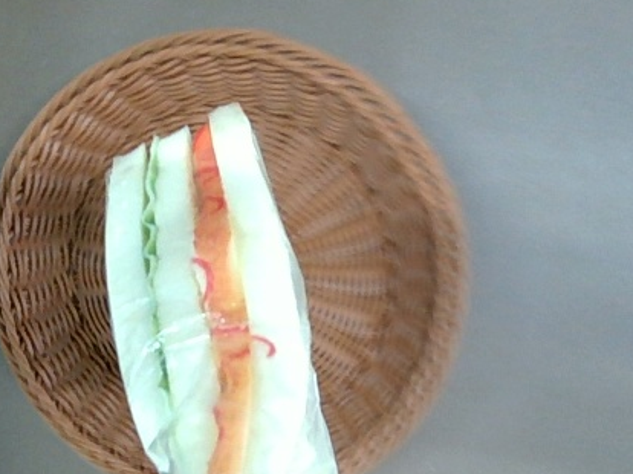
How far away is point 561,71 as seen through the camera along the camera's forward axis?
1.269 feet

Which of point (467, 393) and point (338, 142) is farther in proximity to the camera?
point (467, 393)

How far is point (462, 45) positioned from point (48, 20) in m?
0.267

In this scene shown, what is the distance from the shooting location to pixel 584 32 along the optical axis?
38.4cm

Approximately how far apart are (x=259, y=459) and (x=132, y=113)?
29.6 centimetres

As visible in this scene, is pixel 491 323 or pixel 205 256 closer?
pixel 205 256

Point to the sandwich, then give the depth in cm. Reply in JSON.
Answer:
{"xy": [213, 327], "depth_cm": 13.1}

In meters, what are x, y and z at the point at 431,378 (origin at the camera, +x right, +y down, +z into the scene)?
(0.069, 0.085, 0.354)

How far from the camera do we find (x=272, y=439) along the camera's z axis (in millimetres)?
124

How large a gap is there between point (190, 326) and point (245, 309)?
0.013m

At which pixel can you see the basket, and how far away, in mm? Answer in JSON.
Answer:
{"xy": [390, 253], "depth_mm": 387}

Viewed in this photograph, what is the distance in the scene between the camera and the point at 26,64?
392 mm

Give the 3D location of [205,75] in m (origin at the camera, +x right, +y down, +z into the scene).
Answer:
(-0.066, -0.094, 0.355)

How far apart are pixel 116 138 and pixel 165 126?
0.032 metres

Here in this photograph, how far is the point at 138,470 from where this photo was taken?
1.208ft

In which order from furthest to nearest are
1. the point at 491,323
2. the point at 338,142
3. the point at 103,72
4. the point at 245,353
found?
the point at 491,323
the point at 338,142
the point at 103,72
the point at 245,353

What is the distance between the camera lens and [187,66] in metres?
0.346

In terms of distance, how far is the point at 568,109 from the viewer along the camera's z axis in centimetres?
38.9

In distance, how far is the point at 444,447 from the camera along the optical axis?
0.419 metres
